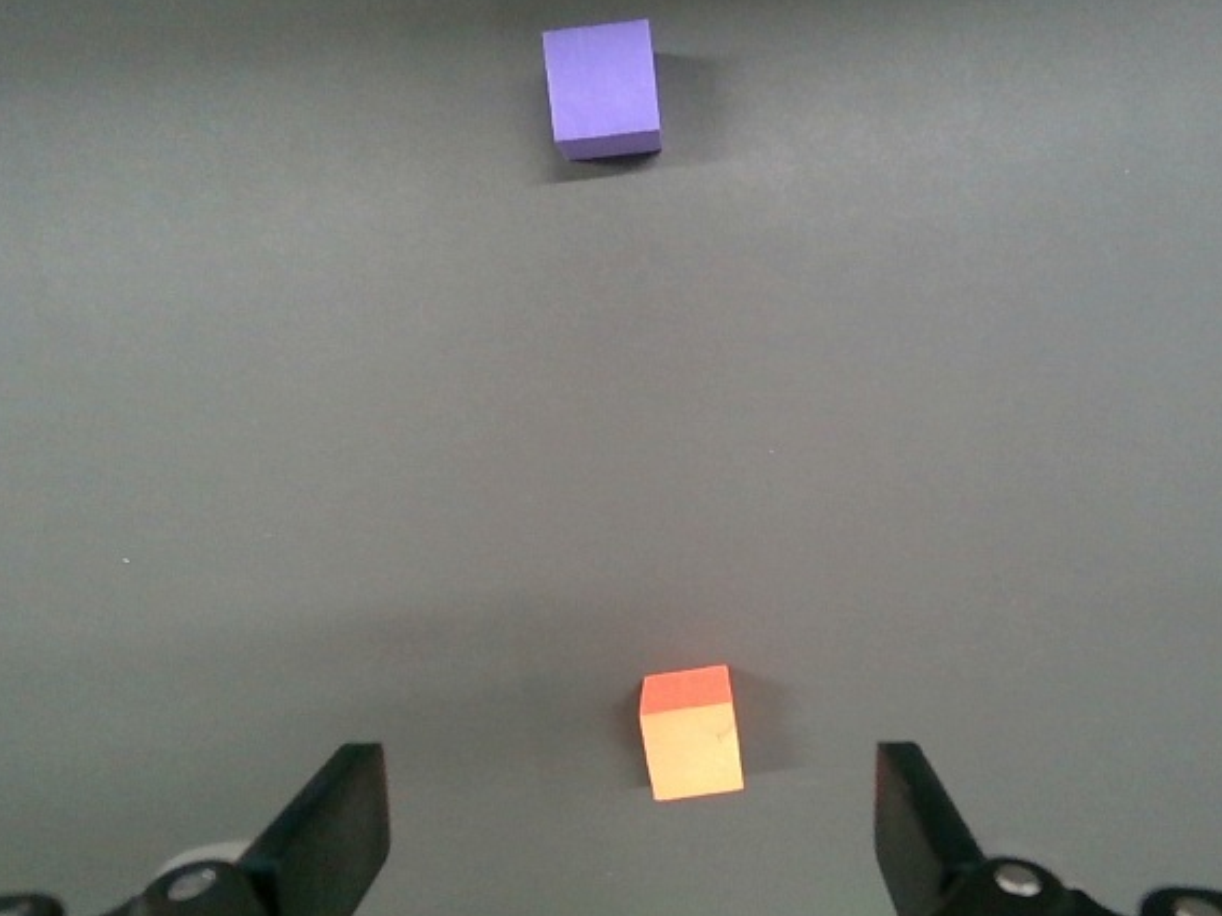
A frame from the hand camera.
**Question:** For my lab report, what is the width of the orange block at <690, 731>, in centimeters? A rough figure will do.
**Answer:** 6 cm.

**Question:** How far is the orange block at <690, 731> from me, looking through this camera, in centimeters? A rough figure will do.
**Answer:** 55 cm.

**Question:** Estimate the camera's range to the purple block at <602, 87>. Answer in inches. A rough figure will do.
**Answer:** 19 in.

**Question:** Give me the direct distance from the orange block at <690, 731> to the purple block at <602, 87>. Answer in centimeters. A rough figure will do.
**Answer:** 40 cm.

